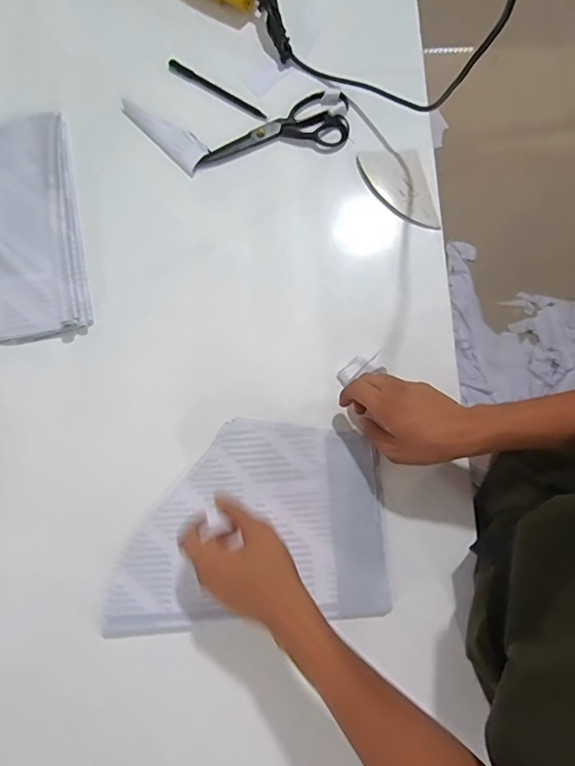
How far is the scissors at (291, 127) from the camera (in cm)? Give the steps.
Opposite edges: (198, 161), (348, 139)
Actual span across the line of sight ~ 20.1 cm
Span in the image = sqrt((348 - 198)**2 + (161 - 139)**2) = 152 px
Focal length ~ 490 px
Distance from the camera = focal length * actual span / span in the image = 490 * 20.1 / 152 = 64.8 cm
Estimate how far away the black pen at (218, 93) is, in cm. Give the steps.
Opposite edges: (168, 63), (265, 120)
Actual span across the line of sight ~ 15.4 cm
Span in the image = sqrt((265 - 168)**2 + (120 - 63)**2) = 113 px
Distance from the camera = focal length * actual span / span in the image = 490 * 15.4 / 113 = 66.8 cm
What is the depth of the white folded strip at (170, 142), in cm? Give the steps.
Opposite edges: (122, 99), (195, 168)
Actual span across the line of sight ~ 13.4 cm
Span in the image = sqrt((195 - 122)**2 + (168 - 99)**2) = 100 px
Distance from the camera = focal length * actual span / span in the image = 490 * 13.4 / 100 = 65.7 cm
